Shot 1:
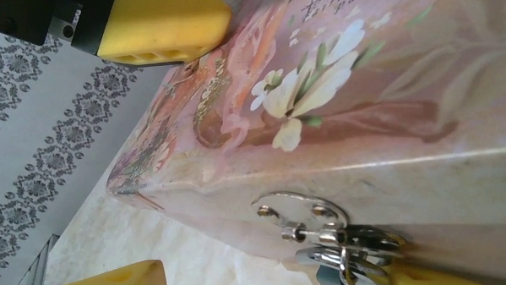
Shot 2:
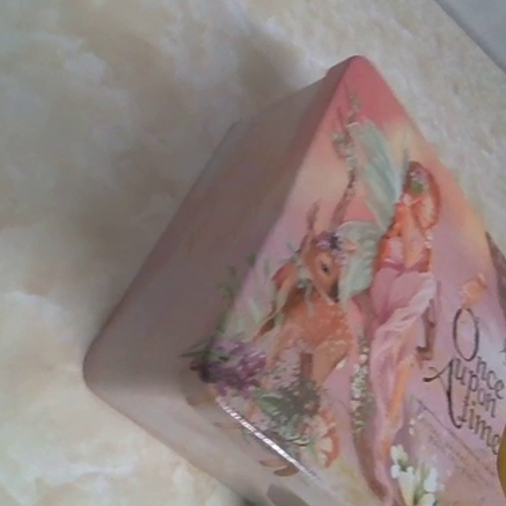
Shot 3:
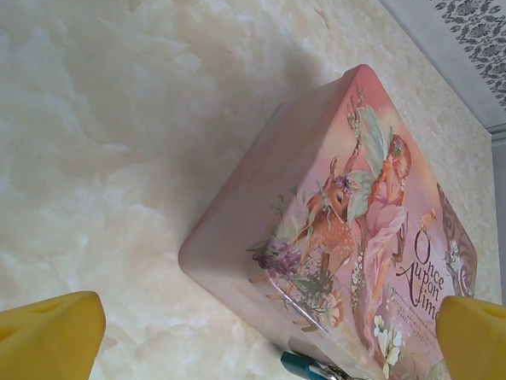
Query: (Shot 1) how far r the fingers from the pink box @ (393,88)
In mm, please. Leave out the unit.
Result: 65
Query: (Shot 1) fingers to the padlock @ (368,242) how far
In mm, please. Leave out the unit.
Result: 36
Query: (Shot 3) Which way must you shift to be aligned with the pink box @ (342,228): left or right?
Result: right
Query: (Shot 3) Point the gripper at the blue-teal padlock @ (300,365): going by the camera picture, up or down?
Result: down
